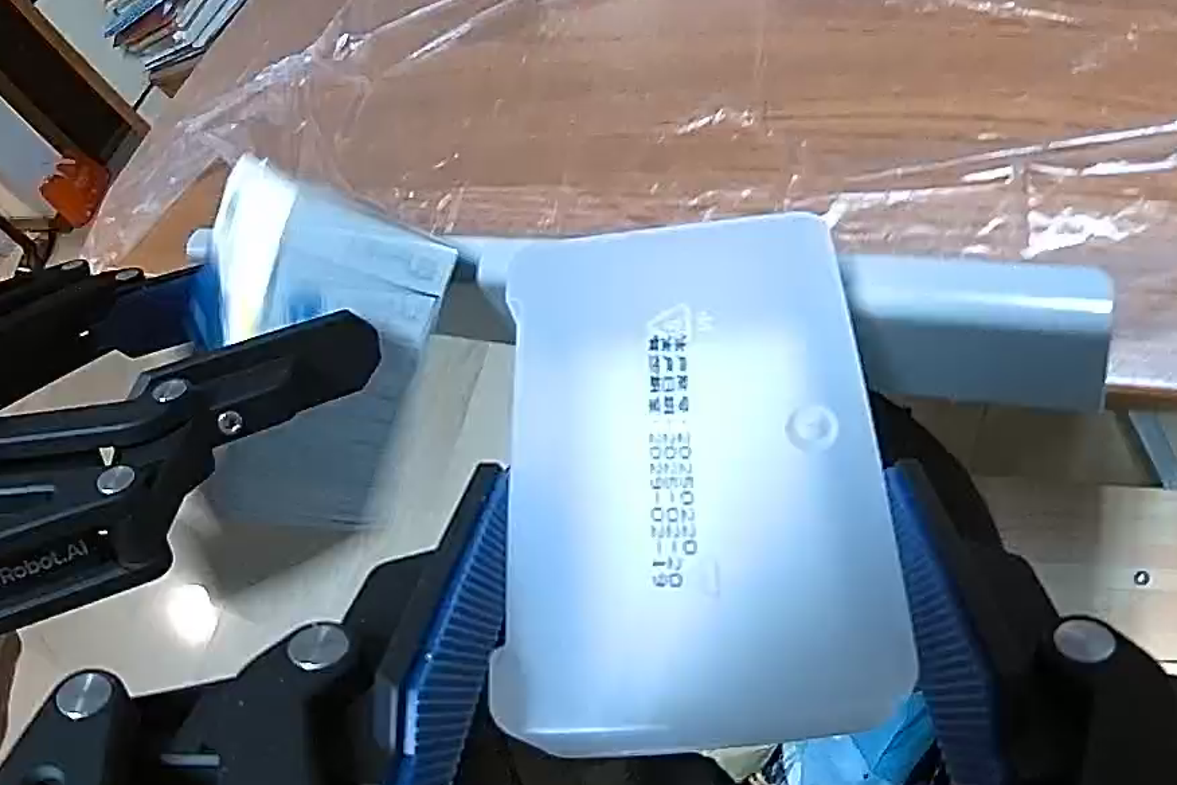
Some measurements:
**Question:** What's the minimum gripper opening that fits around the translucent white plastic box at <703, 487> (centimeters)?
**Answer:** ~5.1cm.

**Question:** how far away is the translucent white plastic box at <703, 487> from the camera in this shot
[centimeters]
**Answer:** ~10.9cm.

